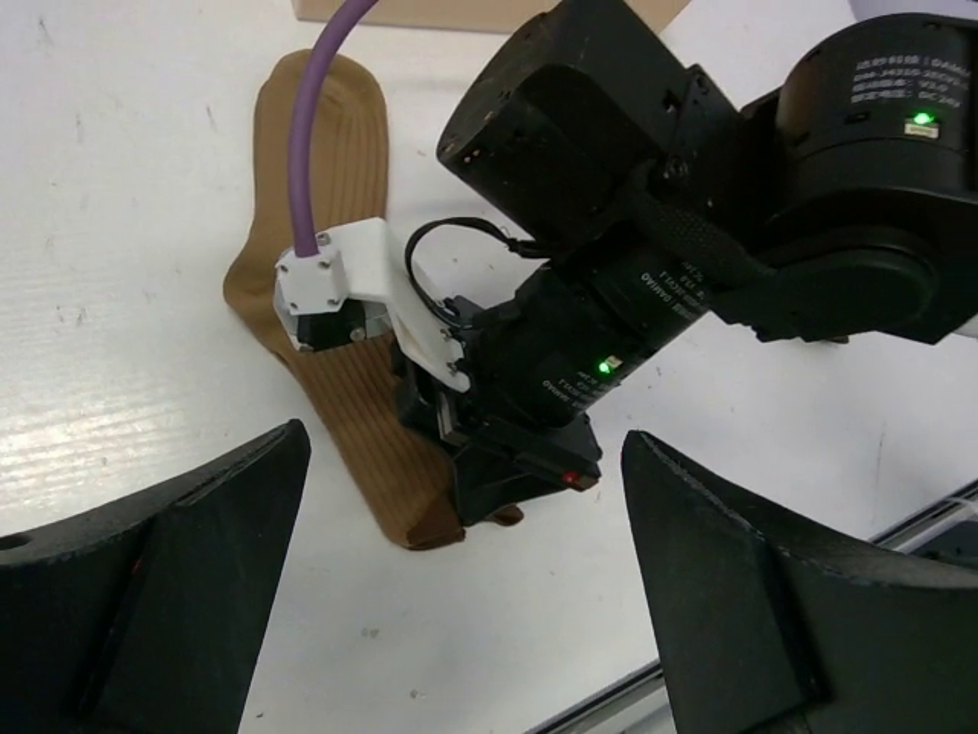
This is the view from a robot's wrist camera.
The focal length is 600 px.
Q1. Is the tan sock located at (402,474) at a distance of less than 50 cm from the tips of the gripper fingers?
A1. Yes.

